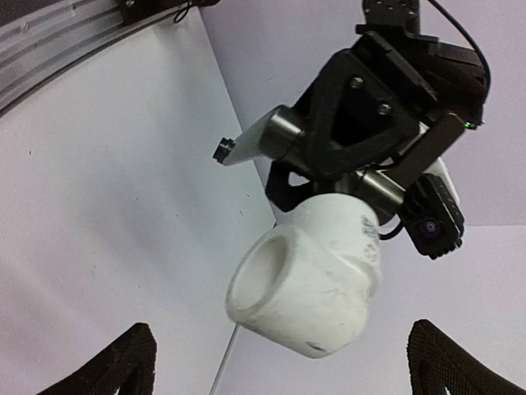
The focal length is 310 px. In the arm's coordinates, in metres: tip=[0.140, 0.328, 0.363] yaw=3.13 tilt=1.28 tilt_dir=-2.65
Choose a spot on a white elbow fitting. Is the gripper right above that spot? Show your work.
White elbow fitting: pixel (301, 287)
Spot straight below the gripper: (289, 340)
Error right in the image ≈ -0.011 m, after correcting for the viewing angle (in raw pixels, the point is right of the landing spot)
Error up in the image ≈ 0.022 m
Image right, in the arm's axes = (cos(yaw), sin(yaw)) = (cos(3.13), sin(3.13)) = (-1.000, 0.012)
Image up, in the arm's axes = (-sin(yaw), cos(yaw)) = (-0.012, -1.000)
Move = error right × image right + error up × image up = -0.011 × (-1.000, 0.012) + 0.022 × (-0.012, -1.000) = (0.011, -0.022) m
Target = tip + move = (0.140, 0.328) + (0.011, -0.022) = (0.151, 0.306) m
Distance to move = √(0.011² + (-0.022)²) = 0.025 m
Lined up (within 0.02 m)? 0.025 ≥ 0.02, so no
